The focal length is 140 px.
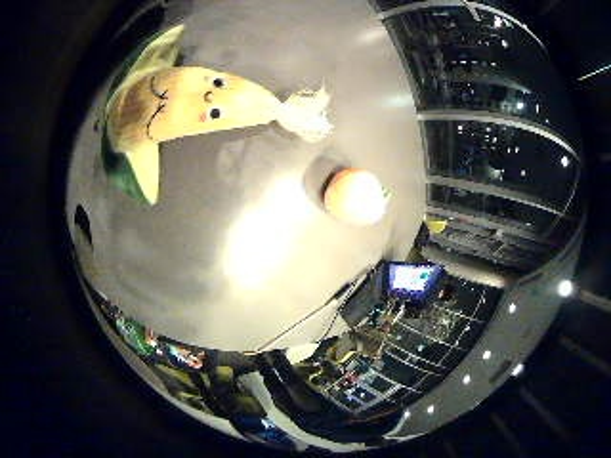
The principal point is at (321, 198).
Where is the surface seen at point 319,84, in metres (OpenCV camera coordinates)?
(-0.007, -0.167, 0.195)

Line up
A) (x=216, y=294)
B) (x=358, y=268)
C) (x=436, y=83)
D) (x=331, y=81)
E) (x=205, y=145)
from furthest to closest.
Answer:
1. (x=436, y=83)
2. (x=358, y=268)
3. (x=331, y=81)
4. (x=216, y=294)
5. (x=205, y=145)

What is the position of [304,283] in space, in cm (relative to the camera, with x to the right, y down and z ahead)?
(-3.9, 18.5, 25.2)

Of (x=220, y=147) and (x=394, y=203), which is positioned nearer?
(x=220, y=147)

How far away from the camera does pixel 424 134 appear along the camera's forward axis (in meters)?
1.86

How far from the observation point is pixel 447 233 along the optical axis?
3.03 m

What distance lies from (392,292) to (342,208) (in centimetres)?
70.6

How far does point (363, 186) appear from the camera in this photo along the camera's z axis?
191 mm

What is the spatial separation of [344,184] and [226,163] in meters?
0.15

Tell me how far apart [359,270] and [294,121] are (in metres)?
0.43

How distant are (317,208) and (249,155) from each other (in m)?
0.14

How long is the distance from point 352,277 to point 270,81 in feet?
1.59

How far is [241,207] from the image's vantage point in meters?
0.16

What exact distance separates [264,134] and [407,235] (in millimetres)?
823

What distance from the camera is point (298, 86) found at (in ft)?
0.57

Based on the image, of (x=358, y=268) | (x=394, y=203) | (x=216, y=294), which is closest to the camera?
(x=216, y=294)

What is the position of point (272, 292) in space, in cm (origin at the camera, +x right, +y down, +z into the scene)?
(-8.9, 17.7, 20.4)

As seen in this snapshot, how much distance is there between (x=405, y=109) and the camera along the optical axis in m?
0.41

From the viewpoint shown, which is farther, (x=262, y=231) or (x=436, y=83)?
(x=436, y=83)

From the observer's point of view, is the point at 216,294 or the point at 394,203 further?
the point at 394,203

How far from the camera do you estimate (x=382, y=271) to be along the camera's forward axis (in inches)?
20.05

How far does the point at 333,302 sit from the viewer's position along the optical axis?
0.32 meters

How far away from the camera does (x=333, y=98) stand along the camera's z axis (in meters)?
0.22
